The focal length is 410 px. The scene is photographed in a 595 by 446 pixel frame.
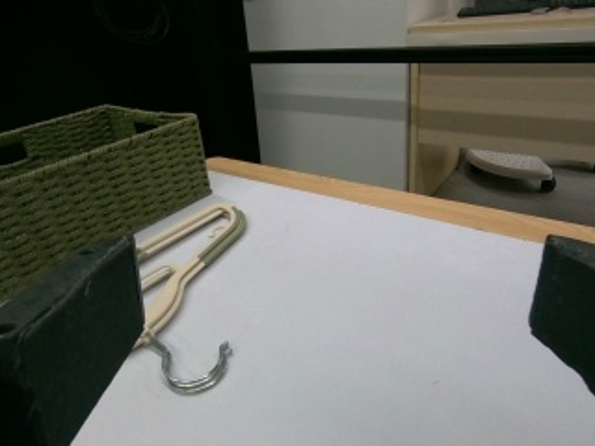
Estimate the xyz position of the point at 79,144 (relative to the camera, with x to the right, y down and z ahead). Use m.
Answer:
(-0.375, -0.135, 0.691)

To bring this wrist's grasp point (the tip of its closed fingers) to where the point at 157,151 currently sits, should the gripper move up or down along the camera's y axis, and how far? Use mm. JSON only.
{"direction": "up", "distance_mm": 100}

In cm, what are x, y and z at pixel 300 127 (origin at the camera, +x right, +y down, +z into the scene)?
(1.2, -42.2, 178.5)

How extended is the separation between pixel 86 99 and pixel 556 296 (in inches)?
52.55

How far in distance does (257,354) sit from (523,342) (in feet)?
0.679

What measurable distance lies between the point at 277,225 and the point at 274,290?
0.423ft

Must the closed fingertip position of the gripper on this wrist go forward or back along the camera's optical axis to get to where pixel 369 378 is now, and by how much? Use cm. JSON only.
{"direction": "forward", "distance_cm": 18.3}

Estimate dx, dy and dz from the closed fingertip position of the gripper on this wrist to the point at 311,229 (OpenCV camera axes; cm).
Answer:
(0.8, 0.2, 38.2)

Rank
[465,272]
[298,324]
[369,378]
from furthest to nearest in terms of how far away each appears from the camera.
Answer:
[465,272]
[298,324]
[369,378]

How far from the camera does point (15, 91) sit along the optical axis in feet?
3.305

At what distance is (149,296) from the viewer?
0.412 m

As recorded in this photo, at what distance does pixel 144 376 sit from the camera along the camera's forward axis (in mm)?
320

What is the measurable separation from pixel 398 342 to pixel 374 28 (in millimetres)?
1359

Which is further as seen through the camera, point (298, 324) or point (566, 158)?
point (566, 158)

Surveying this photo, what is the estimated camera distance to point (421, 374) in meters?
0.294

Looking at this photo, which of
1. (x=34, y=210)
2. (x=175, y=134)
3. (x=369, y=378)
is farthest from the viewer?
(x=175, y=134)

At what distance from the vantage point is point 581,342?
0.257ft

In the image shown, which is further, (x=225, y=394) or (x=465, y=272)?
(x=465, y=272)

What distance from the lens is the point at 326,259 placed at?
0.435 metres

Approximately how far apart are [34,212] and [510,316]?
1.563ft

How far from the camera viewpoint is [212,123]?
1.566 metres

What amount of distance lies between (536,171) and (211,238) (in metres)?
1.682

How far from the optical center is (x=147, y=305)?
39.8 centimetres

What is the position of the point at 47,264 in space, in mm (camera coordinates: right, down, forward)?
(-282, 47, 453)

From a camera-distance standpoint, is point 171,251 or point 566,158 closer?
point 171,251

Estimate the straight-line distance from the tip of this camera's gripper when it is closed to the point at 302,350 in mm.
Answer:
235

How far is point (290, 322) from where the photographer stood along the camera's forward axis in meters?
0.356
